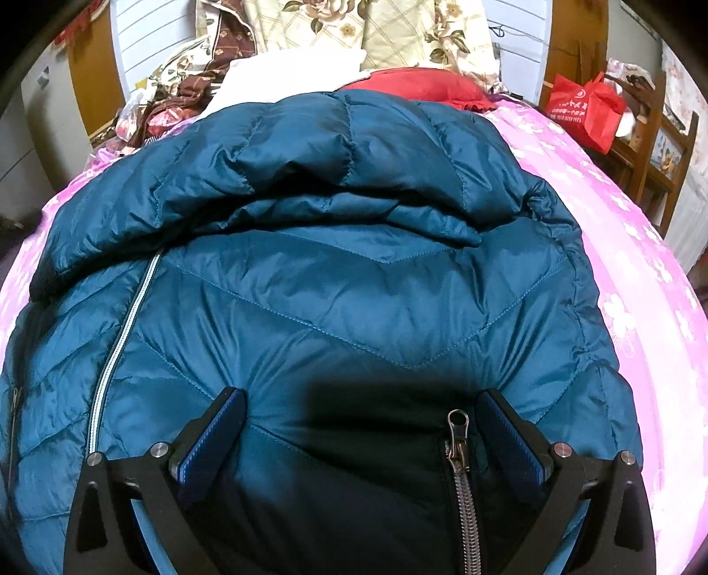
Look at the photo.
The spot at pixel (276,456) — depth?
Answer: 91 mm
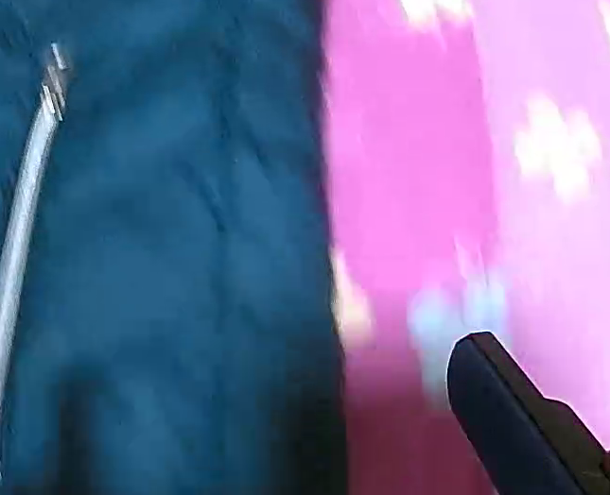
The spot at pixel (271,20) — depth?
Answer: 212 mm
